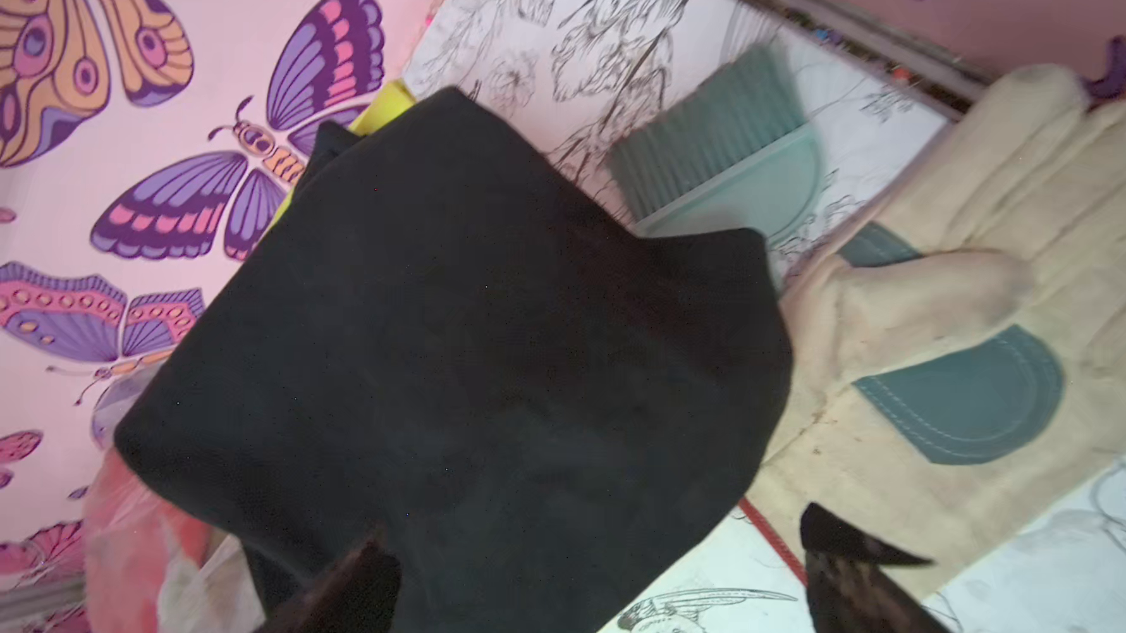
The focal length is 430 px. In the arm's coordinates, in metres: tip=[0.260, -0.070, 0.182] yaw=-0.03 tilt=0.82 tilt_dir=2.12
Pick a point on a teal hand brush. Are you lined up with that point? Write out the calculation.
Teal hand brush: pixel (722, 166)
Spot straight below the gripper: (711, 489)
Offset right in the image ≈ -0.006 m (measured parallel to the ground, though from here the point appears right of the landing spot)
Offset up in the image ≈ 0.168 m
Image right, in the arm's axes = (cos(yaw), sin(yaw)) = (cos(-0.03), sin(-0.03)) = (1.000, -0.030)
Image up, in the arm's axes = (-sin(yaw), cos(yaw)) = (0.030, 1.000)
Move = offset right × image right + offset up × image up = -0.006 × (1.000, -0.030) + 0.168 × (0.030, 1.000) = (-0.001, 0.168) m
Target = tip + move = (0.260, -0.070) + (-0.001, 0.168) = (0.259, 0.098) m
Length of the move = √((-0.001)² + 0.168²) = 0.168 m
Lined up (within 0.02 m)? 0.168 ≥ 0.02, so no
